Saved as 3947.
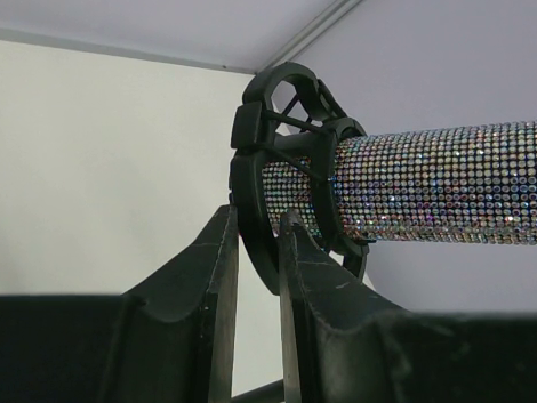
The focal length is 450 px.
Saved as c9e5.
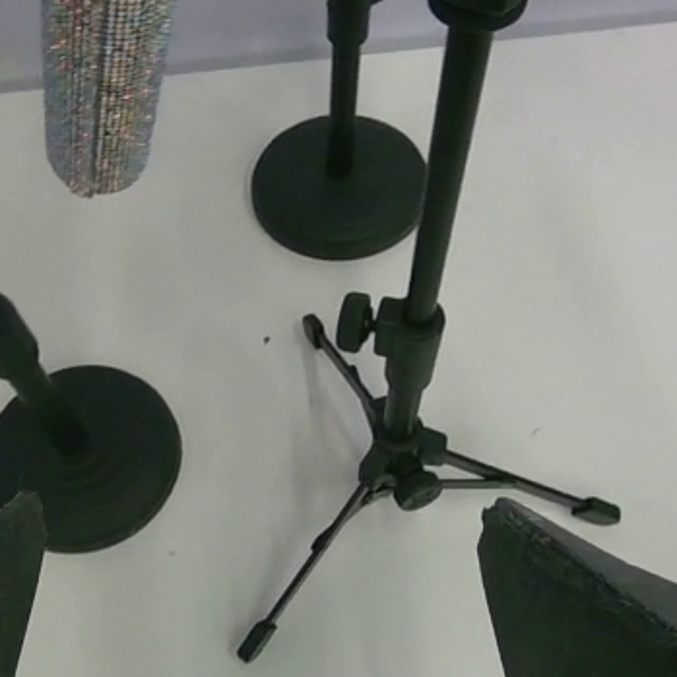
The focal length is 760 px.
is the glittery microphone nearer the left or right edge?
Left.
